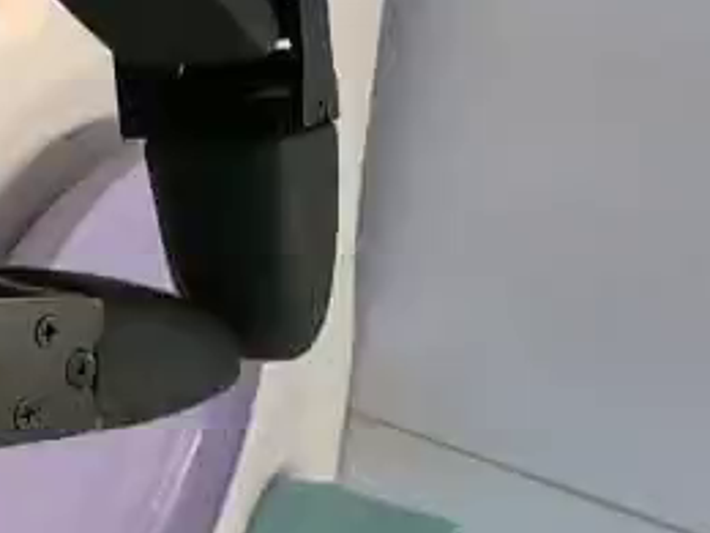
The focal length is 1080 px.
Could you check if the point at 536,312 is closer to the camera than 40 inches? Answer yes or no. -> Yes.
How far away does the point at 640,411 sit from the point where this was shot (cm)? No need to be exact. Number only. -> 62
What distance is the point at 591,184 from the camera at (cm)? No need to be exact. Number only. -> 59
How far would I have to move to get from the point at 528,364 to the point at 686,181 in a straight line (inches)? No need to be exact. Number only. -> 5
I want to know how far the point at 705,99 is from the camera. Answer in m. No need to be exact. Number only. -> 0.55
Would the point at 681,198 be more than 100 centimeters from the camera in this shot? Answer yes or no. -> No.
